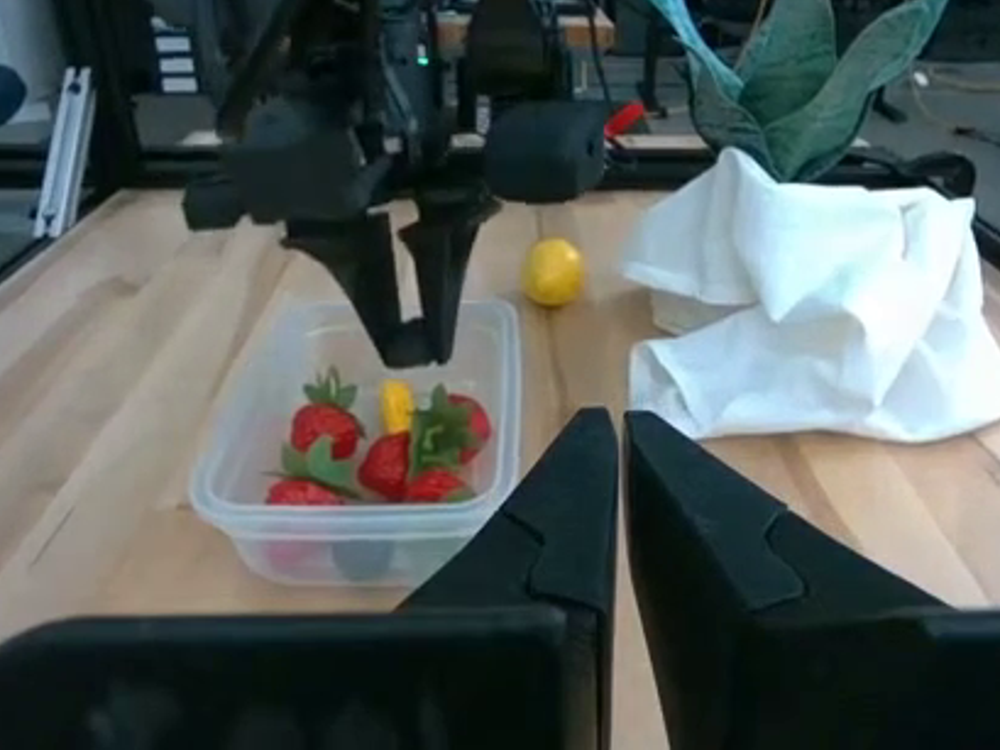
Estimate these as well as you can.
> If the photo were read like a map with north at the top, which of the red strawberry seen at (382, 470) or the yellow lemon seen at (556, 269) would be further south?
the red strawberry
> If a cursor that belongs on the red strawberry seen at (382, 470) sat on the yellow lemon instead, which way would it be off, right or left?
right
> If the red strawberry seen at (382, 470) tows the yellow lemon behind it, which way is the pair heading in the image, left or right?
left
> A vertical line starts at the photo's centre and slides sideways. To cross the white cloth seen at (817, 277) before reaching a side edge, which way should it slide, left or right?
right
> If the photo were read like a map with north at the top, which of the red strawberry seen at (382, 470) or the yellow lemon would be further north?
the yellow lemon
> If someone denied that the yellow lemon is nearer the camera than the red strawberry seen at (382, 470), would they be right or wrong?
right
